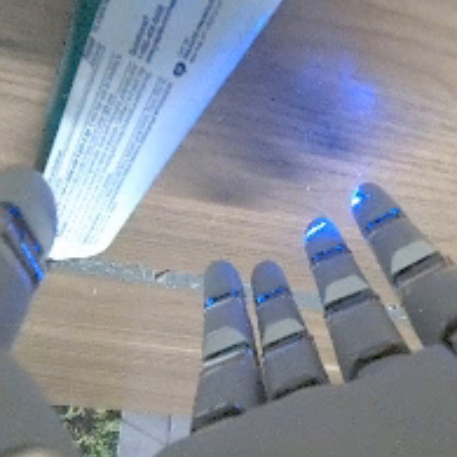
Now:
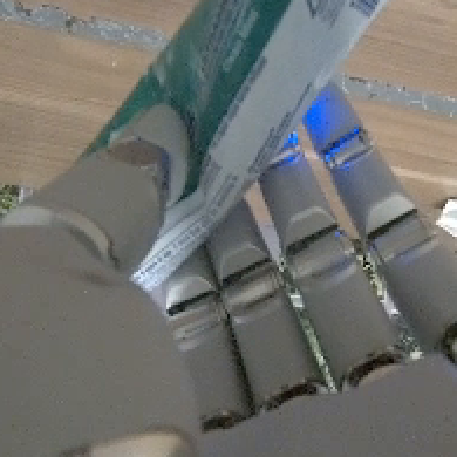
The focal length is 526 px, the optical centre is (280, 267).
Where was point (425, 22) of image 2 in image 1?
hidden
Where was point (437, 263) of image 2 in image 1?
moved
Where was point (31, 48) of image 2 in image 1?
hidden
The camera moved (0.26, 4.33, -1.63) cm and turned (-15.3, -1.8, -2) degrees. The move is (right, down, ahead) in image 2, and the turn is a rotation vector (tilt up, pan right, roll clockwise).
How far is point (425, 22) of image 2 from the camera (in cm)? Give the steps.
In image 1: hidden, so can't triangulate
Estimated depth ≈ 27.9 cm
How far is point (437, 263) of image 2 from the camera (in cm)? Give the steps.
In image 1: it moved, so can't triangulate
Estimated depth ≈ 11.0 cm
